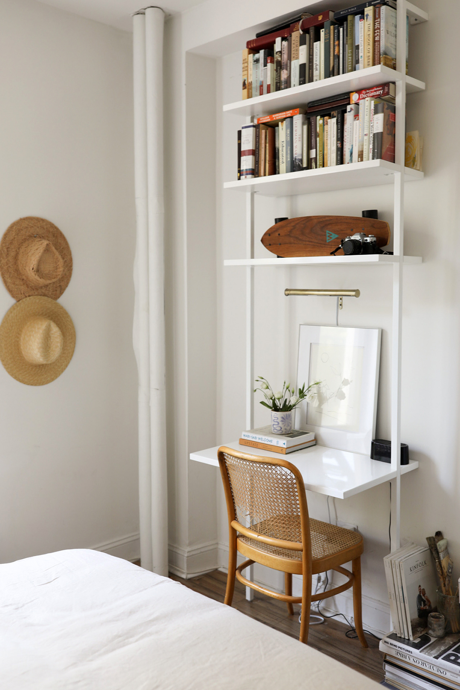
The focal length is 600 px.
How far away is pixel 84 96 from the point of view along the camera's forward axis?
2.91 meters

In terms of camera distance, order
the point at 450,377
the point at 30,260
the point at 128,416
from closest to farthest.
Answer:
the point at 450,377
the point at 30,260
the point at 128,416

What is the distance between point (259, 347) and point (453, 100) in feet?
4.43

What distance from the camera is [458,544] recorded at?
2.19 meters

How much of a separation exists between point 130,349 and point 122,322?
0.50 ft

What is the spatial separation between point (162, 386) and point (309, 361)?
754mm

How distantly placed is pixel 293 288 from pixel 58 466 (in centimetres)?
141

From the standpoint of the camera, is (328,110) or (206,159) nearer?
(328,110)

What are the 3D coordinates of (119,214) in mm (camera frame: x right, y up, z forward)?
(-577, 681, 3098)

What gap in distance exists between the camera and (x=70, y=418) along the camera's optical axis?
294cm

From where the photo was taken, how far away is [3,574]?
1.64 m

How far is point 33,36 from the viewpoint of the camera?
2.70 meters

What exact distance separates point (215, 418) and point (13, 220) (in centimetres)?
138

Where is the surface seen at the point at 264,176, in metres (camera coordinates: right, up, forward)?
(0.14, 0.69, 2.43)

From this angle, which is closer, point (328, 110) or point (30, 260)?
point (328, 110)

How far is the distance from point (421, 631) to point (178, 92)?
2578mm

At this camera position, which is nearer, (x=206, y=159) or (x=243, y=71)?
(x=243, y=71)

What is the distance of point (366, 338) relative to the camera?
7.95 feet

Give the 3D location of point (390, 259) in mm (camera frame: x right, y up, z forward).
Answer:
(554, 295, 2061)

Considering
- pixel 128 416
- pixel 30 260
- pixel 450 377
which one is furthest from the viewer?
pixel 128 416

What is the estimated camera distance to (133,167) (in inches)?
124

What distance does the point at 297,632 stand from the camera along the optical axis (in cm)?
247

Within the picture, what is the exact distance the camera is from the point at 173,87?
2961 millimetres
